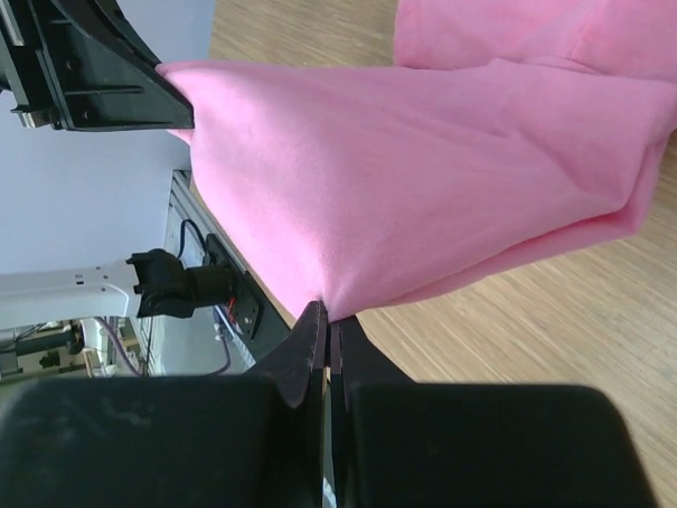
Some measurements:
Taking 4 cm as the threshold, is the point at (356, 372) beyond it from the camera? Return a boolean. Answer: true
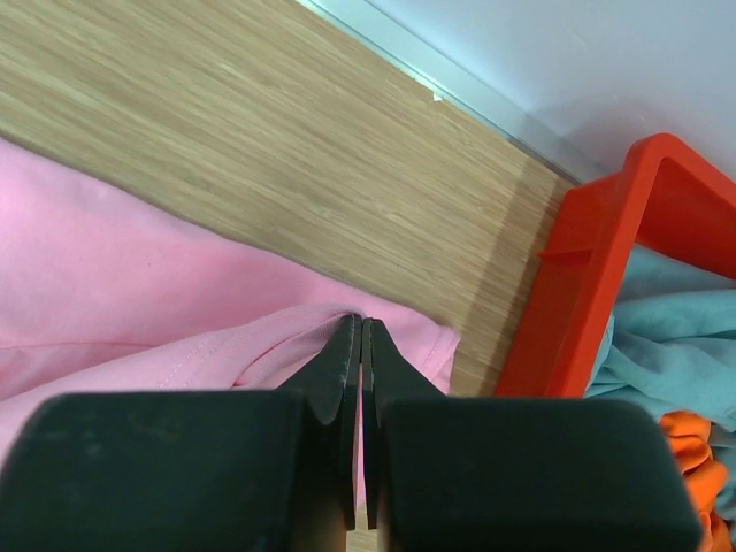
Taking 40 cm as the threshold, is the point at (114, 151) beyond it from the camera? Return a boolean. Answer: false
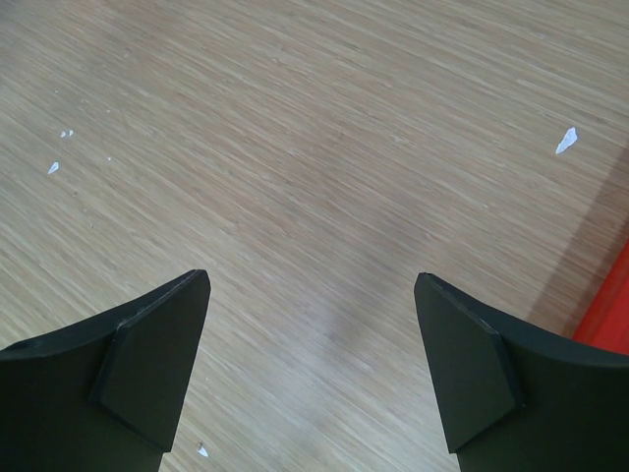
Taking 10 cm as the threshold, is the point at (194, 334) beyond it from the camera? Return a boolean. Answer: true
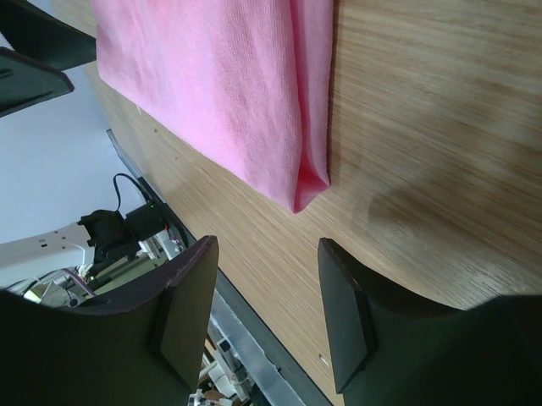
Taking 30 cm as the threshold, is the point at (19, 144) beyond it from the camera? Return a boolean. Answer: true
